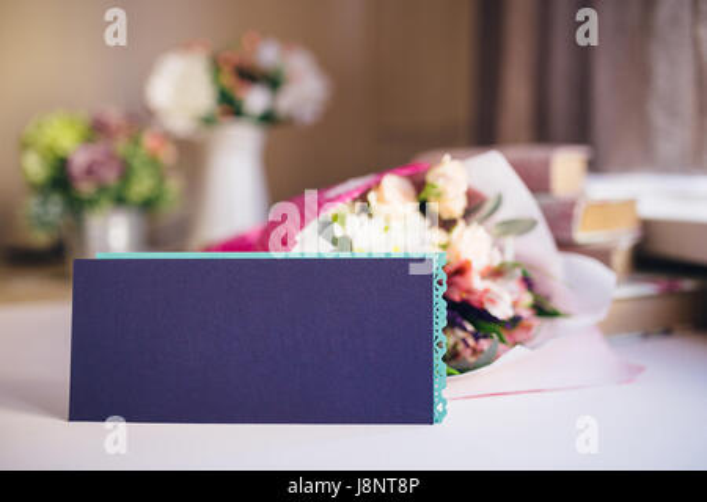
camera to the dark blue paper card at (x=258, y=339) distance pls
~29.4 inches
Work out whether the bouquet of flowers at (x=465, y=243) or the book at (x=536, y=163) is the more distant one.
the book
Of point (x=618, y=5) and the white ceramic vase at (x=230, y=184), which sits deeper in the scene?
the white ceramic vase at (x=230, y=184)
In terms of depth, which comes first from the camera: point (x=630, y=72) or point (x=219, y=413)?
point (x=219, y=413)
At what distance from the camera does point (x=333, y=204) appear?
~31.5 inches
